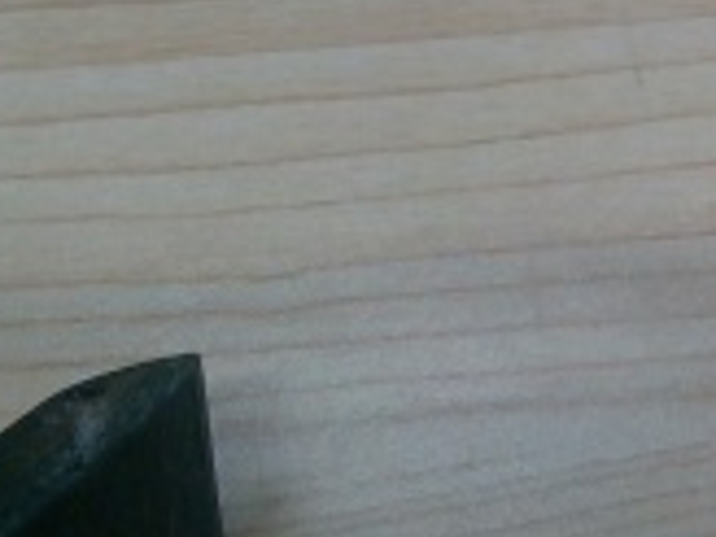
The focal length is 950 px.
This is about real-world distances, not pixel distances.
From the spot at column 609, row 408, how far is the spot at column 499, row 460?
~1.3 cm
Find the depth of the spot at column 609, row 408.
~9.9 cm
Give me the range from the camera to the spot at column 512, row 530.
~9.4 cm
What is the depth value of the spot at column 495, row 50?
~12.7 cm
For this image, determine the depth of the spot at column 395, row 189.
~11.9 cm
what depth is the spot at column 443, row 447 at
~10.0 cm
